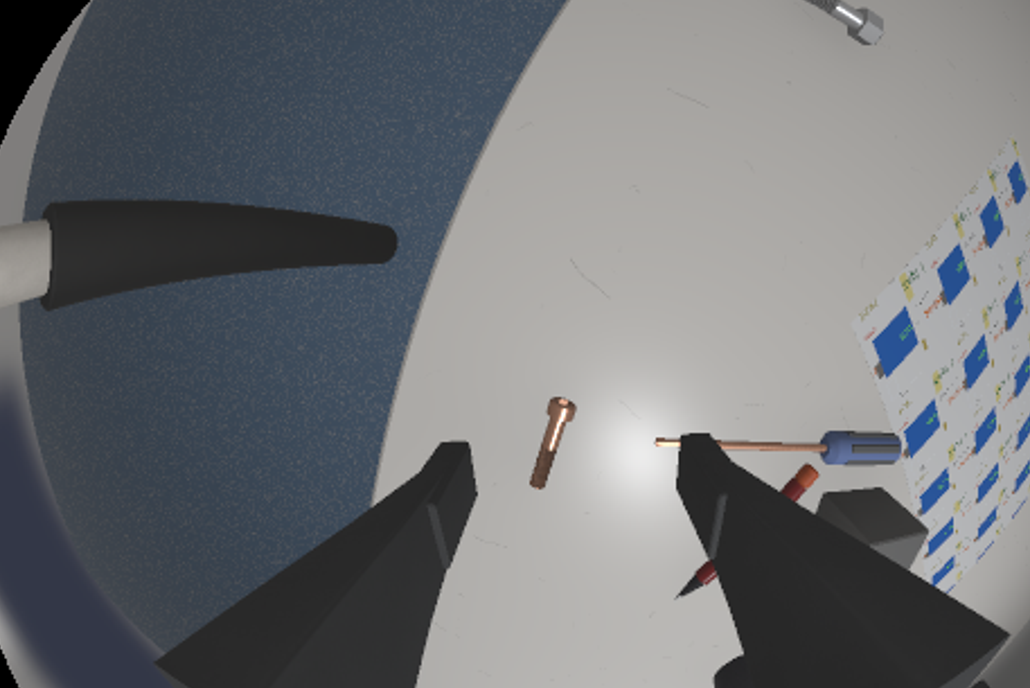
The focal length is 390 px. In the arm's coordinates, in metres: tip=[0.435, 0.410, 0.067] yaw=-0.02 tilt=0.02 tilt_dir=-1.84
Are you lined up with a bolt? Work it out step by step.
Bolt: pixel (551, 438)
Going straight down, the gripper lands at: (575, 440)
Gap right in the image ≈ -0.008 m
Gap up in the image ≈ 0.005 m
Image right, in the arm's axes = (cos(yaw), sin(yaw)) = (cos(-0.02), sin(-0.02)) = (1.000, -0.020)
Image up, in the arm's axes = (-sin(yaw), cos(yaw)) = (0.020, 1.000)
Move = gap right × image right + gap up × image up = -0.008 × (1.000, -0.020) + 0.005 × (0.020, 1.000) = (-0.008, 0.005) m
New position = tip + move = (0.435, 0.410) + (-0.008, 0.005) = (0.427, 0.415) m
Length of the move = √((-0.008)² + 0.005²) = 0.009 m
Lined up (within 0.02 m)? 0.009 < 0.02, so yes
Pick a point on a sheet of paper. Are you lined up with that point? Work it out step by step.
Sheet of paper: pixel (965, 366)
Going straight down, the gripper lands at: (575, 440)
Gap right in the image ≈ 0.205 m
Gap up in the image ≈ 0.027 m
Image right, in the arm's axes = (cos(yaw), sin(yaw)) = (cos(-0.02), sin(-0.02)) = (1.000, -0.020)
Image up, in the arm's axes = (-sin(yaw), cos(yaw)) = (0.020, 1.000)
Move = gap right × image right + gap up × image up = 0.205 × (1.000, -0.020) + 0.027 × (0.020, 1.000) = (0.206, 0.023) m
New position = tip + move = (0.435, 0.410) + (0.206, 0.023) = (0.641, 0.433) m
Length of the move = √(0.206² + 0.023²) = 0.207 m
Lined up (within 0.02 m)? 0.207 ≥ 0.02, so no
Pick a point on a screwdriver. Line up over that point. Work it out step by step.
Screwdriver: pixel (830, 447)
Going straight down, the gripper lands at: (575, 440)
Gap right in the image ≈ 0.100 m
Gap up in the image ≈ -0.004 m
Image right, in the arm's axes = (cos(yaw), sin(yaw)) = (cos(-0.02), sin(-0.02)) = (1.000, -0.020)
Image up, in the arm's axes = (-sin(yaw), cos(yaw)) = (0.020, 1.000)
Move = gap right × image right + gap up × image up = 0.100 × (1.000, -0.020) + (-0.004) × (0.020, 1.000) = (0.100, -0.006) m
New position = tip + move = (0.435, 0.410) + (0.100, -0.006) = (0.535, 0.404) m
Length of the move = √(0.100² + (-0.006)²) = 0.100 m
Lined up before moving (within 0.02 m)? 0.100 ≥ 0.02, so no
